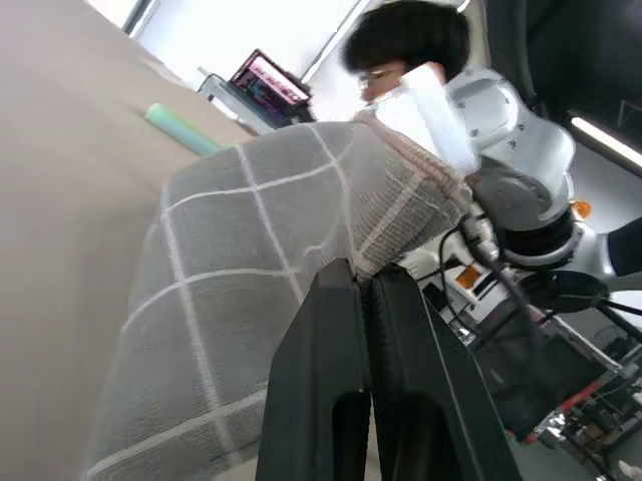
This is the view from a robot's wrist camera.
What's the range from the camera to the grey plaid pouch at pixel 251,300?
roughly 11.9 centimetres
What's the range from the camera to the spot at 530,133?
roughly 23.5 centimetres
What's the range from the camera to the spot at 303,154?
roughly 16.2 centimetres
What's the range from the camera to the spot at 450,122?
roughly 12.7 centimetres
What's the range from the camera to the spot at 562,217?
roughly 28.4 centimetres
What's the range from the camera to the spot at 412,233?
roughly 7.8 centimetres
